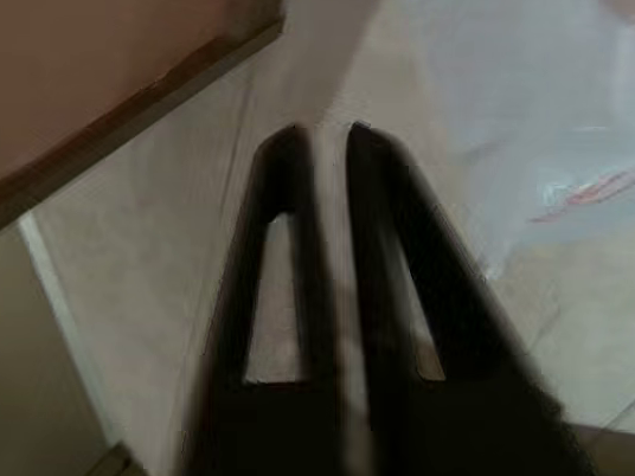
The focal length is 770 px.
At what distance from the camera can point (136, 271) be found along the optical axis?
0.722m

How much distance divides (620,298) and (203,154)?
0.301 m

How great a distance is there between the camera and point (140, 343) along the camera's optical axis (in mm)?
783

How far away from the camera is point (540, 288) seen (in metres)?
0.480

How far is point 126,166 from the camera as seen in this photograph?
2.100ft

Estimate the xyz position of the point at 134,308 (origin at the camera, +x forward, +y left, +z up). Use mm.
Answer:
(755, 184, -68)

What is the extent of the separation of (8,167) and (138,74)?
0.086 m

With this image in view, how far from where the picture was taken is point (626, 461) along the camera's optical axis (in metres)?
0.521

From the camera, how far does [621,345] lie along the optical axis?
18.63 inches

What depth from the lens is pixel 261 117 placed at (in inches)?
20.54

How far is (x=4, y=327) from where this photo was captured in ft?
2.650

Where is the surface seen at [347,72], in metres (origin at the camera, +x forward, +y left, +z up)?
(0.462, -0.016, 0.100)

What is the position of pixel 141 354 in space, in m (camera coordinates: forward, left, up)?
(0.794, 0.186, -0.119)

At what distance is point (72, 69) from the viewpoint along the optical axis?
33.1 cm
